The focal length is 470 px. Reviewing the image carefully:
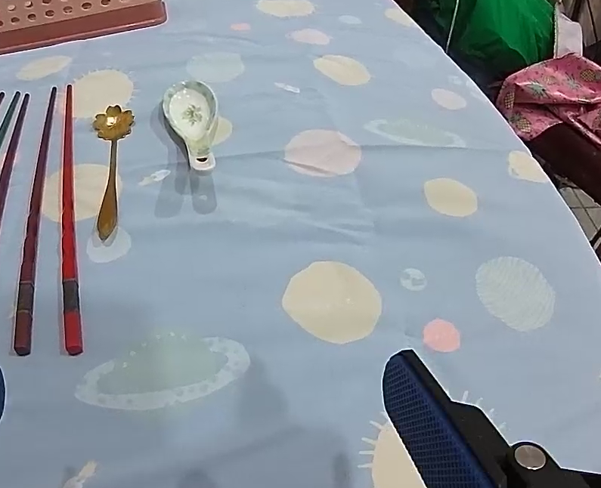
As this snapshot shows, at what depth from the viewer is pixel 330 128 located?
12.26 inches

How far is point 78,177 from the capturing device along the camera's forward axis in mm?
265

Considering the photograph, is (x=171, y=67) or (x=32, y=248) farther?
(x=171, y=67)

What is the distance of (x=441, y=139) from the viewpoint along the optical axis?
0.320 metres

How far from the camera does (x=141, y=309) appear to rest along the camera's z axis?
212mm

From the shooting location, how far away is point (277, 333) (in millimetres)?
211

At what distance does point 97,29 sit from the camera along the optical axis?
394mm

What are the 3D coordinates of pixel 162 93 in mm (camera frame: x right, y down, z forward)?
(-101, -114, 329)

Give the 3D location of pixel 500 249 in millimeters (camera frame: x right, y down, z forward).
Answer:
(118, 4, 258)

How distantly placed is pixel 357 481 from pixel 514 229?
17.8cm

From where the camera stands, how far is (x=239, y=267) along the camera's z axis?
233mm

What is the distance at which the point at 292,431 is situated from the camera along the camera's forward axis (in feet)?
0.596

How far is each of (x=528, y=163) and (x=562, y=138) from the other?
0.729 meters

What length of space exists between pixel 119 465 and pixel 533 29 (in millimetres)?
1090

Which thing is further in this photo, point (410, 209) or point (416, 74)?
point (416, 74)

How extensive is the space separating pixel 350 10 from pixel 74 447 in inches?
18.97

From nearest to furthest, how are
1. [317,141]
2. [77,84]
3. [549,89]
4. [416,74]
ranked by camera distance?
[317,141]
[77,84]
[416,74]
[549,89]

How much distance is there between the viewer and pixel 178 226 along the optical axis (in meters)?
0.247

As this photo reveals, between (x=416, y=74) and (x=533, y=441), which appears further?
(x=416, y=74)

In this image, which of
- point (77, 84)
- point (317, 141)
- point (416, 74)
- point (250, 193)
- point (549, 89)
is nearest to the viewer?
point (250, 193)

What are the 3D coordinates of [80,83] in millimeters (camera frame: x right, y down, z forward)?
(-174, -132, 334)

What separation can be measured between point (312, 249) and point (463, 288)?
0.083m

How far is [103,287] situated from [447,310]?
173mm
